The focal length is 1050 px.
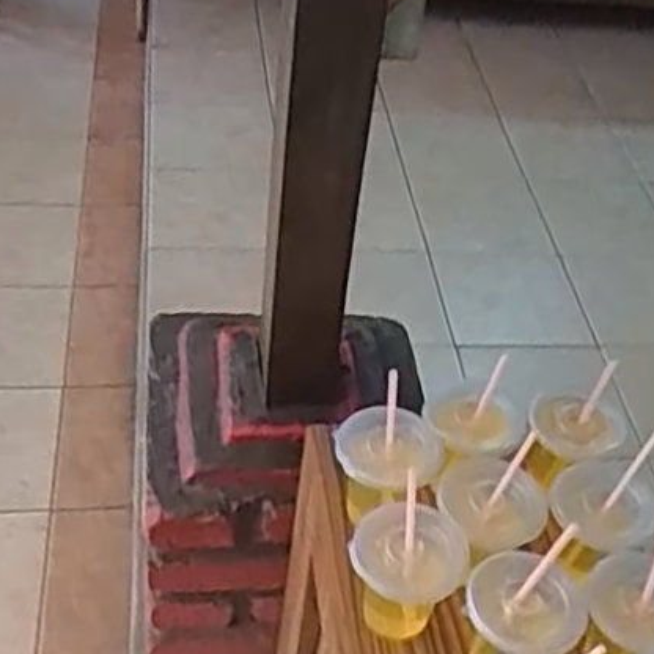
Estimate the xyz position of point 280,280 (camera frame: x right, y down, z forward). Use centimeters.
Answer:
(-4.8, -4.8, 111.0)

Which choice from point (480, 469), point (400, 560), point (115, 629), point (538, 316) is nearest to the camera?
point (400, 560)

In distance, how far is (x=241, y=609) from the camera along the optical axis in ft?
4.007

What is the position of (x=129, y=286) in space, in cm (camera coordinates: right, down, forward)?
(-39.7, -8.0, 213.4)

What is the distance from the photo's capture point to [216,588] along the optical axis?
3.909 feet

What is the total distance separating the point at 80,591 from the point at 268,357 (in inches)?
26.54

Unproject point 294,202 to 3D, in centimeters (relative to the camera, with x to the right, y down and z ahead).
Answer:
(-3.2, -12.3, 104.5)

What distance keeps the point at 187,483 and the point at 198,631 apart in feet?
0.767

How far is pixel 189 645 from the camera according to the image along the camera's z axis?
1.265 meters

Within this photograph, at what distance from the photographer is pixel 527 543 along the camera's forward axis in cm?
83.1

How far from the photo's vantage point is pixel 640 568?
81.2 cm

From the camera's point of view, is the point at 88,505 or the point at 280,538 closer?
the point at 280,538

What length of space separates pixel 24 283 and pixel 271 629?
1179 millimetres

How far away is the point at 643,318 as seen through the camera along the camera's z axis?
2.063 meters

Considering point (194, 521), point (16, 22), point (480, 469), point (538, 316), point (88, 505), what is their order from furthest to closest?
point (16, 22)
point (538, 316)
point (88, 505)
point (194, 521)
point (480, 469)

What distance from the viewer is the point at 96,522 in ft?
5.722

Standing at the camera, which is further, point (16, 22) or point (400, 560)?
point (16, 22)

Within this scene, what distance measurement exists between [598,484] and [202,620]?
1.821 ft

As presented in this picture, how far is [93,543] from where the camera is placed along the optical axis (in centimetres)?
171.9

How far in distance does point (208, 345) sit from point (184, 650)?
372mm

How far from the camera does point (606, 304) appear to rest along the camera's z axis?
6.865 feet

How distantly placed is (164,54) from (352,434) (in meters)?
2.035

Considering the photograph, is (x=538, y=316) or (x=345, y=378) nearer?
(x=345, y=378)
